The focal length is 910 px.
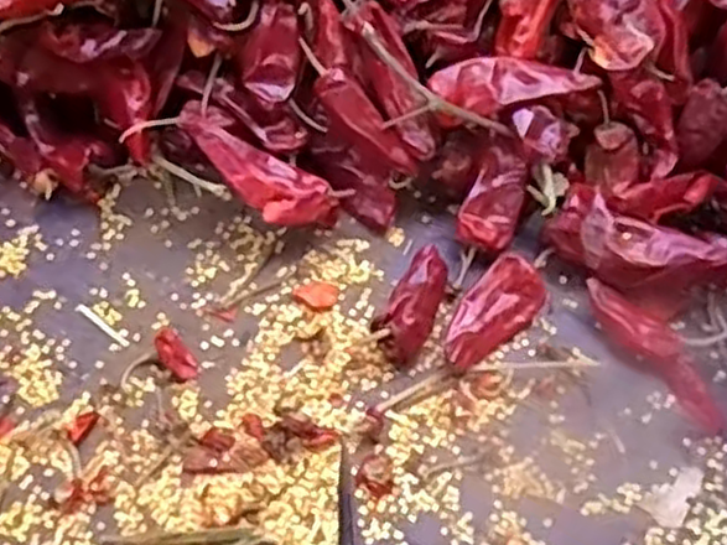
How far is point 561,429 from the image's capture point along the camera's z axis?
1.445 ft

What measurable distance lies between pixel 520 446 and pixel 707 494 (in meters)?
0.089

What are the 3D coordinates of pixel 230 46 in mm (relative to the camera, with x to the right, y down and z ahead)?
(-68, -117, 468)

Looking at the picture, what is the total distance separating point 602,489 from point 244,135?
0.827ft

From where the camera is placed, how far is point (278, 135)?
0.472 metres

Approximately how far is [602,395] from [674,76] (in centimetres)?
16.8

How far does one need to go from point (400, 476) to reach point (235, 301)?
0.402 ft

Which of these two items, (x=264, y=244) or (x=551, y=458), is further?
(x=264, y=244)

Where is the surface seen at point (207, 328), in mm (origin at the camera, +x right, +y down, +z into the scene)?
(-79, 28, 457)

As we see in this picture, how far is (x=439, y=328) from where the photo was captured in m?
0.464

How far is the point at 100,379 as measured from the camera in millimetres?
442

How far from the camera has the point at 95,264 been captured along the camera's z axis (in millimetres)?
474

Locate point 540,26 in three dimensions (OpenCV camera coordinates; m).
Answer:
(0.092, -0.128, 0.473)

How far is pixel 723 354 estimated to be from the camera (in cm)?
45.8

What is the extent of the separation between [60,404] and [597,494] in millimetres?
259

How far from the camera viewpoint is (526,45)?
0.474 m

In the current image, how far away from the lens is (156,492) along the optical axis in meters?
0.417

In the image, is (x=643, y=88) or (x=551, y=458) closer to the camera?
(x=551, y=458)

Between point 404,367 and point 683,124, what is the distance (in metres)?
0.193

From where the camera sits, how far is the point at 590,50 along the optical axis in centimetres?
46.9
